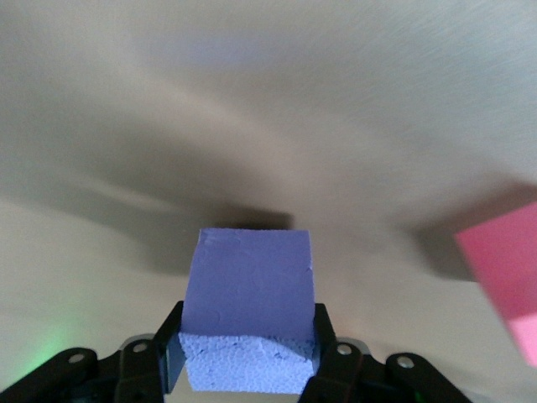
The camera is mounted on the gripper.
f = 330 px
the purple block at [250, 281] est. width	6 cm
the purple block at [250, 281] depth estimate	15 cm
